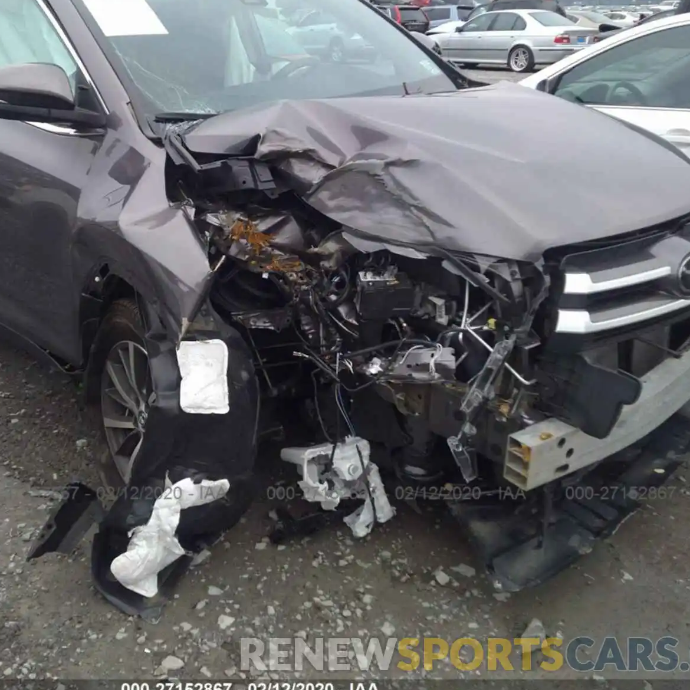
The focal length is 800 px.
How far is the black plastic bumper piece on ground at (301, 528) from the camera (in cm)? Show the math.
Edge pixels: (274, 515), (342, 519)
True span ≈ 23.4 cm
Span in pixels = sqrt((342 - 274)^2 + (519 - 515)^2) = 68 px
Distance = focal length * true span / span in pixels = 800 * 23.4 / 68 = 275.3 cm
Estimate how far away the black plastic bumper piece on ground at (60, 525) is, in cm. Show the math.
Edge pixels: (77, 481), (30, 560)
True span ≈ 29.5 cm
Span in pixels = sqrt((77 - 30)^2 + (560 - 481)^2) = 92 px
Distance = focal length * true span / span in pixels = 800 * 29.5 / 92 = 256.5 cm
